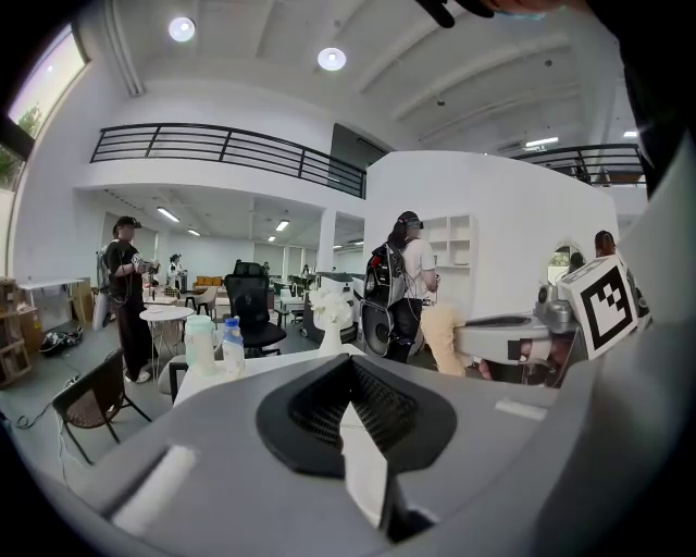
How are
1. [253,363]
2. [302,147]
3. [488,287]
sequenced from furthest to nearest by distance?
[302,147], [488,287], [253,363]

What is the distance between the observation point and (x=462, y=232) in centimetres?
184.6

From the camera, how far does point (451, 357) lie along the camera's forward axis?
14.7 cm

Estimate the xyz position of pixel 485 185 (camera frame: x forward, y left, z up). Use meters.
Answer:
(1.593, -1.795, 1.177)

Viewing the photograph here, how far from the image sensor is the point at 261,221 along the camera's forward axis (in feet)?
13.696

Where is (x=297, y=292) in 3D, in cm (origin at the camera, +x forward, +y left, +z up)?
(325.6, 102.3, -33.4)

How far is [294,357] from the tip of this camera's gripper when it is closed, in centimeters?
64.9

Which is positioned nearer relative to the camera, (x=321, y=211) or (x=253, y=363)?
(x=253, y=363)

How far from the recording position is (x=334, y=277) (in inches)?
94.96

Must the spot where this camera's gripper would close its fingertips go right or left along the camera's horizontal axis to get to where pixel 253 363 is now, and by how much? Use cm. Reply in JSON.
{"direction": "left", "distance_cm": 37.1}

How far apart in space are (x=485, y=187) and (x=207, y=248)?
285.59 inches

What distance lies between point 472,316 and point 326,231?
2.920 m

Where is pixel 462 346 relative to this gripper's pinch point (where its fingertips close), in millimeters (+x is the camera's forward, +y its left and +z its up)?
(31, -111, -20)

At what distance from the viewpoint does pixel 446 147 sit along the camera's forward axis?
353.5cm

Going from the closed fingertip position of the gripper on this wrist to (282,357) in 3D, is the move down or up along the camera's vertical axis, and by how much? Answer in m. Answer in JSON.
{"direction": "down", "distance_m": 0.291}

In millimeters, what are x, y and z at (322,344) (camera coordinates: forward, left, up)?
(526, 85, -232)

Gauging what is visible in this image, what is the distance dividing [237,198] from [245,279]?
87.22 inches

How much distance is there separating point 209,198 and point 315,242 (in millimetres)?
3304

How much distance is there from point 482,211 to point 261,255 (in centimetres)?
612.4

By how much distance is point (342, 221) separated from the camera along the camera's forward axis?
13.119ft

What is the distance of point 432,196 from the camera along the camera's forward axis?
2238mm

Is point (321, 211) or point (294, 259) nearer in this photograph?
point (321, 211)

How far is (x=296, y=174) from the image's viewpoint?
2.980 m

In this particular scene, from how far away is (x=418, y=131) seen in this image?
4058mm

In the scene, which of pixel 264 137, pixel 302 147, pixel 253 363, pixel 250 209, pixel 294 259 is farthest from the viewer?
pixel 294 259

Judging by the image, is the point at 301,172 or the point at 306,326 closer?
the point at 306,326

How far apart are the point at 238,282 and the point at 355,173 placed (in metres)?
3.711
